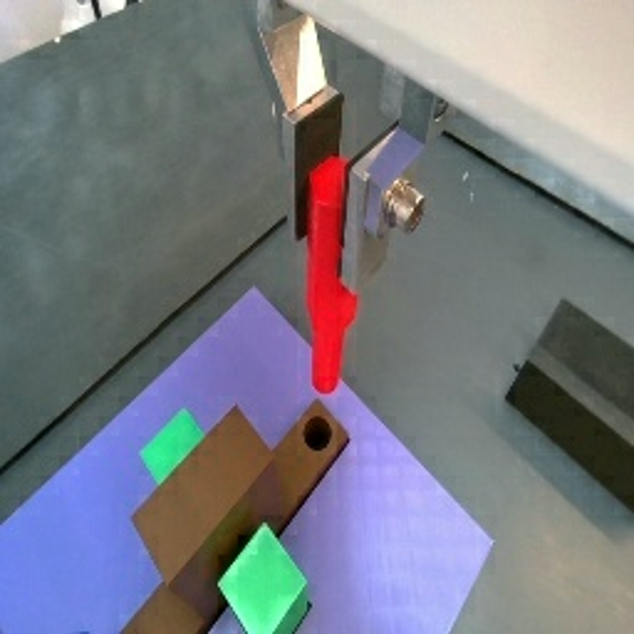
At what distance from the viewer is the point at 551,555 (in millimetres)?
284

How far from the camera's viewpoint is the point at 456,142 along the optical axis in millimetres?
534

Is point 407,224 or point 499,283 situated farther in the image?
point 499,283

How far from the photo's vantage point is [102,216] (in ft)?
1.156

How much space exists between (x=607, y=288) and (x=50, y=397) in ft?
1.804

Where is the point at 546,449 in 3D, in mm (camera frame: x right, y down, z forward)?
(199, 82, 323)

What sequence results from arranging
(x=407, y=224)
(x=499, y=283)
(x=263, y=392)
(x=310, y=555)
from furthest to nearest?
(x=499, y=283) > (x=263, y=392) > (x=310, y=555) > (x=407, y=224)

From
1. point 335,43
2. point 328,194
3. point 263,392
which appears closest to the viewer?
point 328,194

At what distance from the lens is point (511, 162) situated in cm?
49.4

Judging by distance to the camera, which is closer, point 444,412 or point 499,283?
point 444,412

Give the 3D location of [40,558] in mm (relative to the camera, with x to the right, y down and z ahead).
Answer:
(-164, 110, 235)

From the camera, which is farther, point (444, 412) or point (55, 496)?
point (444, 412)

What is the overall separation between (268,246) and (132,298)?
0.150 m

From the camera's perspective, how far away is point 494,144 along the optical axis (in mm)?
507

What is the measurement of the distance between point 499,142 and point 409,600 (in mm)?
452

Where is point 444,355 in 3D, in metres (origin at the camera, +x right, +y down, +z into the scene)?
(0.129, 0.025, 0.369)

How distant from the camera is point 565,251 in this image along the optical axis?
0.433 metres

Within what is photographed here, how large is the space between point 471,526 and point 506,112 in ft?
0.754

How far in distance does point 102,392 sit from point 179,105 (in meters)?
0.222

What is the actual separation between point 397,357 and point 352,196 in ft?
0.857

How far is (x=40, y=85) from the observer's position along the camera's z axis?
1.073ft

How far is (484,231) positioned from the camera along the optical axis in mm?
450

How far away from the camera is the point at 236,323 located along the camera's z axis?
1.049ft
